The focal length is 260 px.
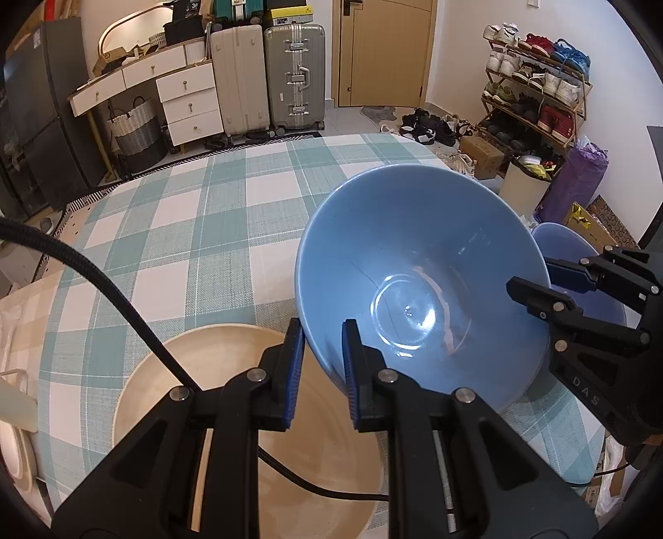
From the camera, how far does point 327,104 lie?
2742 mm

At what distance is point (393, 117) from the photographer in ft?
8.511

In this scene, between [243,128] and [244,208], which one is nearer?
[244,208]

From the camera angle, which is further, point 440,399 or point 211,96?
point 211,96

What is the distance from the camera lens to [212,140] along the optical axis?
198.8 cm

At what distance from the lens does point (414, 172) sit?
0.200 meters

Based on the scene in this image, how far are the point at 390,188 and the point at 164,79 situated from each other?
7.239 feet

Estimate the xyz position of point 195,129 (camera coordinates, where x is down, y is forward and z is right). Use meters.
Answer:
(-1.176, 1.798, -1.125)

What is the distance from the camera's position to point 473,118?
7.354ft

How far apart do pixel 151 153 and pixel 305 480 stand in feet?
8.402

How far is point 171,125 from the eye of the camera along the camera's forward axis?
1662 millimetres

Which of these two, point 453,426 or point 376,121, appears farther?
point 376,121

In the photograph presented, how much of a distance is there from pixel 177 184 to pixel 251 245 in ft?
0.937

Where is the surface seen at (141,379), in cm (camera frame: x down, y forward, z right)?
(11.5, 18.8, -18.4)

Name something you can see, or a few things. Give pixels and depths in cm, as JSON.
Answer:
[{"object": "desk", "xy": [174, 216], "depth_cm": 41.3}]

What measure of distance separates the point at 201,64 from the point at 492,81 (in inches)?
105.98

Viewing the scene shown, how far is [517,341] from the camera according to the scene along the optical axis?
0.161 m

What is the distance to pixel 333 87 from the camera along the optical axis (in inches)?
101.05
